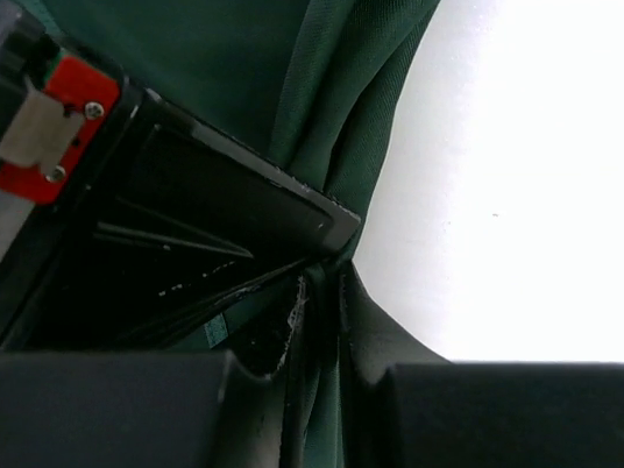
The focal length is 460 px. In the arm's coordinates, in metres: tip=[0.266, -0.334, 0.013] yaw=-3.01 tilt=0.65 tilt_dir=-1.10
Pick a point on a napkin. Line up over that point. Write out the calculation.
Napkin: at (239, 25)
Where the gripper would land: (323, 266)
Error right in the image: about -0.024 m
Error up in the image: about 0.075 m
Image right, in the arm's axes = (cos(yaw), sin(yaw)) = (cos(-3.01), sin(-3.01)) = (-0.991, -0.131)
Image up, in the arm's axes = (-sin(yaw), cos(yaw)) = (0.131, -0.991)
Move = error right * image right + error up * image up = -0.024 * (-0.991, -0.131) + 0.075 * (0.131, -0.991) = (0.034, -0.071) m
Target = tip + move = (0.266, -0.334) + (0.034, -0.071) = (0.300, -0.405) m
Distance to move = sqrt(0.034^2 + (-0.071)^2) = 0.079 m
Already lined up (within 0.02 m)? 0.079 >= 0.02, so no
